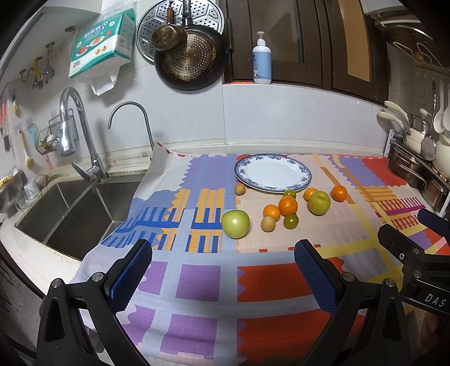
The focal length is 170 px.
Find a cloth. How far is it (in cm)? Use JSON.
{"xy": [213, 299], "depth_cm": 20.5}
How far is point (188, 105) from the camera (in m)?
0.51
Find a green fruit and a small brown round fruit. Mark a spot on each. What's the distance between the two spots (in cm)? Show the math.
Green fruit: at (235, 221), depth: about 27.8 cm
Small brown round fruit: at (239, 188), depth: about 39.3 cm
Offset in the image plane: about 5.8 cm
Depth offset = 39.3 - 27.8 = 11.5 cm
Straight-line distance = sqrt(offset in the image plane^2 + depth offset^2) = sqrt(5.8^2 + 11.5^2) = 12.9 cm
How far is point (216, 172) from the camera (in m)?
0.50
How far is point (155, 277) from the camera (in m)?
0.23
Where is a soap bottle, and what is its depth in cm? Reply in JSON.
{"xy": [261, 52], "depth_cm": 39.2}
